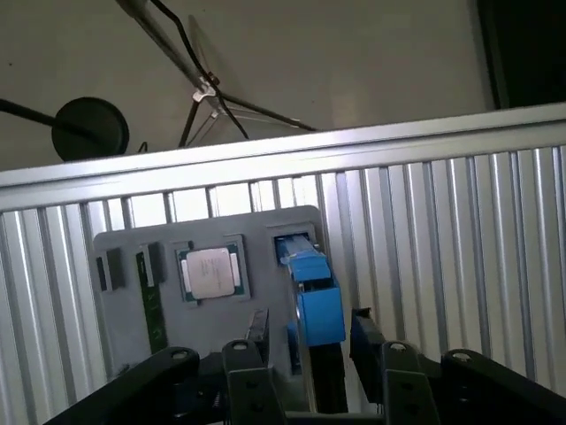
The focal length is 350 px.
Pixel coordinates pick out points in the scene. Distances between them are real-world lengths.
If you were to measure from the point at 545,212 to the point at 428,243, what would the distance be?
11.6cm

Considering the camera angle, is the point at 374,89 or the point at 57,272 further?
the point at 374,89

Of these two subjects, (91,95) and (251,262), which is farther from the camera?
(91,95)

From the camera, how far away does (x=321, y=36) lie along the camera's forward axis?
3.764 feet

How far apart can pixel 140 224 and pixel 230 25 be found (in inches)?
40.99

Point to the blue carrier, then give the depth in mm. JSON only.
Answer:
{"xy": [318, 300], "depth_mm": 166}

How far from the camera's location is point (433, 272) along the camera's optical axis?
33.0 cm

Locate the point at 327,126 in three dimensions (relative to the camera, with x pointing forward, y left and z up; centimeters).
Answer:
(115.2, -14.8, 29.9)

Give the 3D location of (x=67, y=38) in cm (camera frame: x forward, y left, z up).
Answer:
(114.6, 71.1, 59.2)

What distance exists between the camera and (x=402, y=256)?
327 mm

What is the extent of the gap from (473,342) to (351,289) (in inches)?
4.98

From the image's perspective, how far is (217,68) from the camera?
1147 mm

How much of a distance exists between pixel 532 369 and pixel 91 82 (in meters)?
1.333

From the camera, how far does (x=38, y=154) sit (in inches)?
45.35

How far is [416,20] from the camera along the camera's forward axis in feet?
3.773

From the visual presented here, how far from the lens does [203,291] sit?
306 millimetres

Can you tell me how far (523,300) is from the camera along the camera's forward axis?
0.333m

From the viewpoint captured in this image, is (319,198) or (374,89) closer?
(319,198)
